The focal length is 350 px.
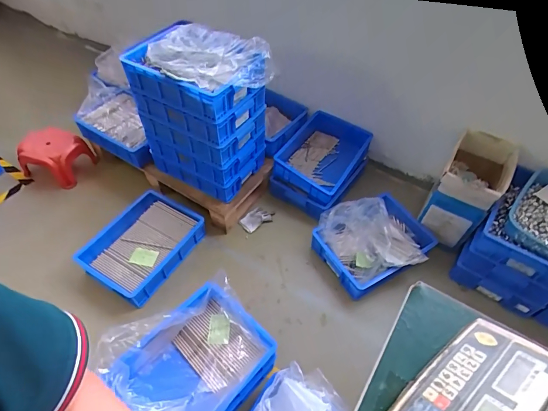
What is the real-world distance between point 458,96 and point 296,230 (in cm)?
95.8

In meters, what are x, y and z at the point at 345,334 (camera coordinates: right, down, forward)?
(0.253, 0.460, 1.254)

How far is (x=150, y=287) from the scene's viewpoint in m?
1.309

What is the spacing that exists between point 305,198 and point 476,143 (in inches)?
26.69

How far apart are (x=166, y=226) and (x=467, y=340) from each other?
3.926 ft

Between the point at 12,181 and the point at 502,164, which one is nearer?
the point at 502,164

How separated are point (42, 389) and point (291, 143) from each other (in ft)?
4.556

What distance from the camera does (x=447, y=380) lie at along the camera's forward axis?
0.419 meters

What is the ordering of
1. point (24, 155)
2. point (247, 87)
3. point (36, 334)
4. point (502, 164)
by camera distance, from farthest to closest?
point (24, 155), point (502, 164), point (247, 87), point (36, 334)

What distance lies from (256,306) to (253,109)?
0.725m

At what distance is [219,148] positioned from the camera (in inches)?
48.25

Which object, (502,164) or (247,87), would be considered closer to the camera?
(247,87)

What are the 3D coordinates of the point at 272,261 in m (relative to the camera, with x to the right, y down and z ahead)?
(-0.006, 0.226, 1.423)

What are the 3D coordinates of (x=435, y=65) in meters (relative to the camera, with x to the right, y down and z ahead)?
(0.703, -0.607, 1.531)

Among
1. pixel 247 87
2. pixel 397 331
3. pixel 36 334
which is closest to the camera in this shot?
pixel 36 334

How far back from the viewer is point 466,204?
4.024ft

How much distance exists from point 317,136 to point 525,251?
90.6cm

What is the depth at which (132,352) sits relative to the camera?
1025mm

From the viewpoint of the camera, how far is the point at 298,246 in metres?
1.451

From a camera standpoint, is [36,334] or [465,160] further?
[465,160]

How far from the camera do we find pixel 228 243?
1487 mm

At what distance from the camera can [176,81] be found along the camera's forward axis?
1.048m

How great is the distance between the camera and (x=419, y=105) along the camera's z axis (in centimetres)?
163.5
